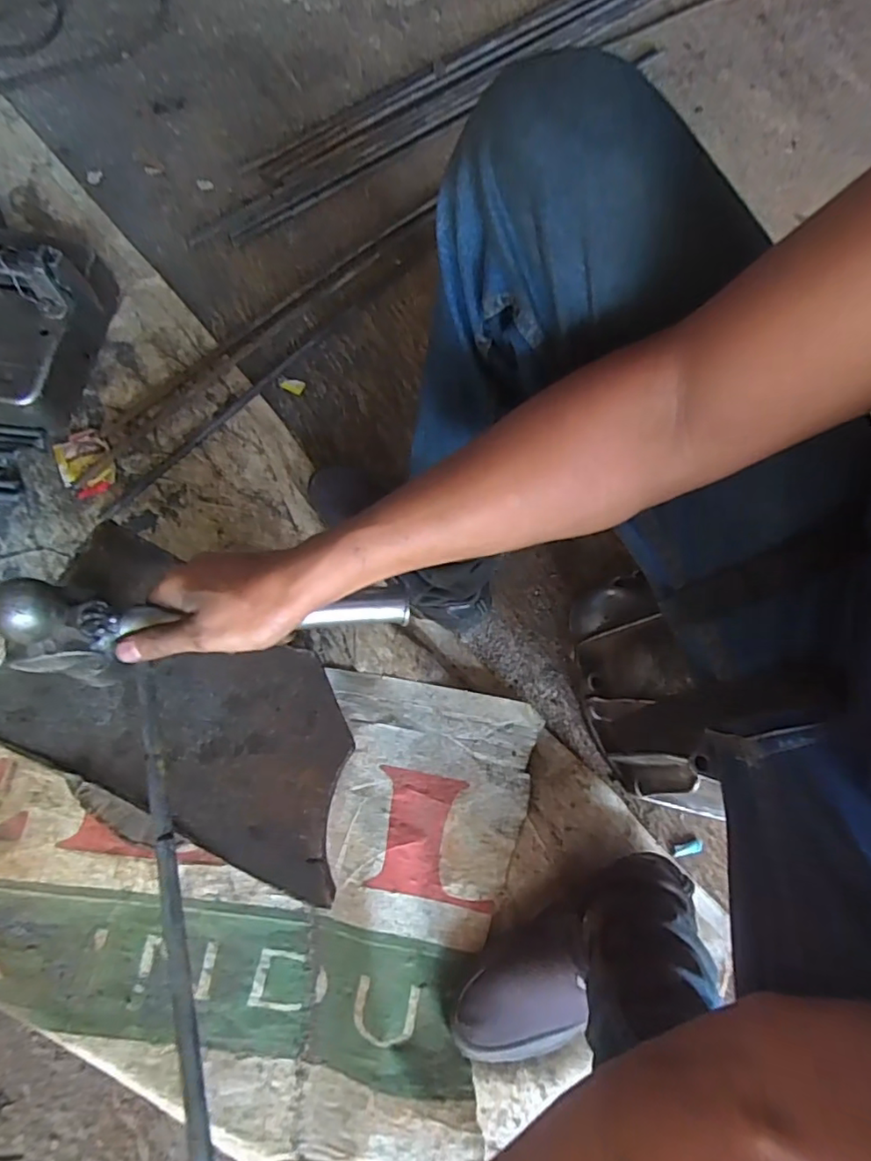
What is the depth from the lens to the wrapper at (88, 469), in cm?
73.8
